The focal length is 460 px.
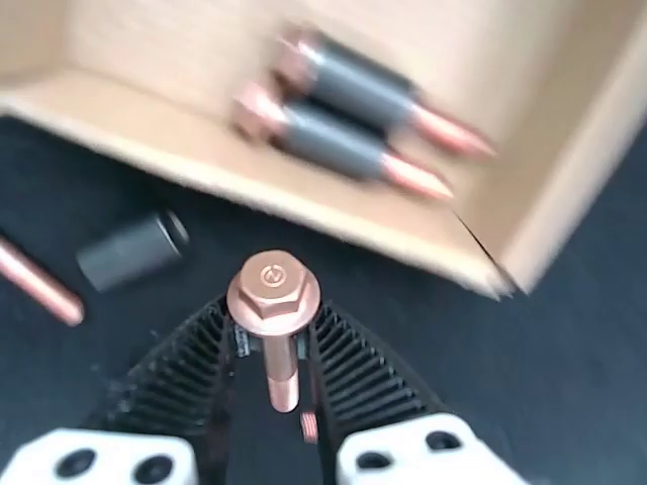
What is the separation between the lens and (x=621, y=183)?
0.491 ft

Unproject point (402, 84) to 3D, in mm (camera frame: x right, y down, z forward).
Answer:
(25, -42, 129)

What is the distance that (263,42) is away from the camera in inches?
5.11

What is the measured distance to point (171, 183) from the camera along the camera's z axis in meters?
0.153

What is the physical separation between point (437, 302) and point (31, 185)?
147 mm

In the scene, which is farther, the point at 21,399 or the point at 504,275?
the point at 21,399

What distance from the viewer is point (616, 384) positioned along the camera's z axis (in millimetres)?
195

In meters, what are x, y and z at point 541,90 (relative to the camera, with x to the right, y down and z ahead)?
(0.061, -0.038, 0.124)

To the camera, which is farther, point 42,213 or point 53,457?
point 42,213

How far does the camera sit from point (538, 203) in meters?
0.114

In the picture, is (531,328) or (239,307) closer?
(239,307)

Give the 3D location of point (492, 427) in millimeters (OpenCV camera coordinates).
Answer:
(80, 87, 208)

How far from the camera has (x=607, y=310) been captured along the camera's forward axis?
0.576ft

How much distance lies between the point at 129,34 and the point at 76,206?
2.37 inches

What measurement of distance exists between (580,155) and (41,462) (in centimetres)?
12.1

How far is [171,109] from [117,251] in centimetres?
5.6

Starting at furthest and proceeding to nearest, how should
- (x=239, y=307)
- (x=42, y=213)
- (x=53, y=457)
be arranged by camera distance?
(x=42, y=213) → (x=239, y=307) → (x=53, y=457)

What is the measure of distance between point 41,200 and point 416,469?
0.465ft

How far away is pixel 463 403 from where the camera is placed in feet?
0.659

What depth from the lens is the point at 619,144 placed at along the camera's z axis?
14.4cm

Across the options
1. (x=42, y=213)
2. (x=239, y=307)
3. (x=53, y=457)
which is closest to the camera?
(x=53, y=457)

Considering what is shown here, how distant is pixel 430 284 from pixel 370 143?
6.4 centimetres

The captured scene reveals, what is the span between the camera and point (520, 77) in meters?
0.129
